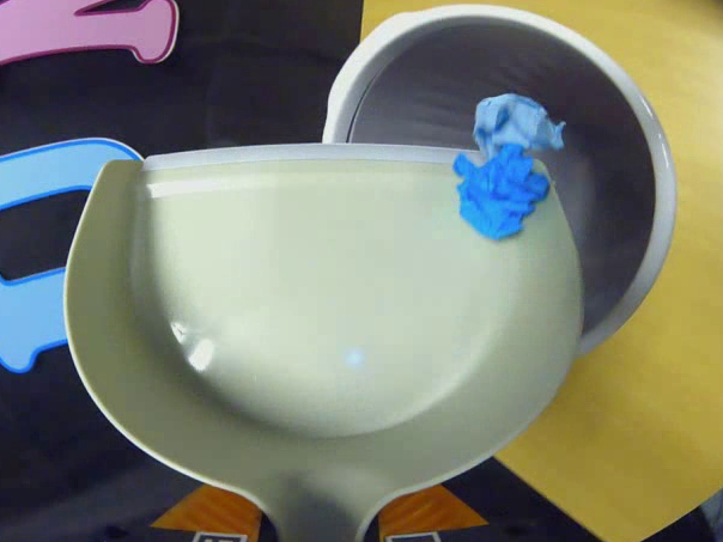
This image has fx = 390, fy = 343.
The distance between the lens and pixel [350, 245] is 5.7 in.
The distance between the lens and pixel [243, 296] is 5.4 in.
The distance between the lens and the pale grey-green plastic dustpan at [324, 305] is 5.5 in.
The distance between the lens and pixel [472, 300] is 5.7 in.
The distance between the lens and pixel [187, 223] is 5.5 in.
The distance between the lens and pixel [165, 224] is 5.5 in.
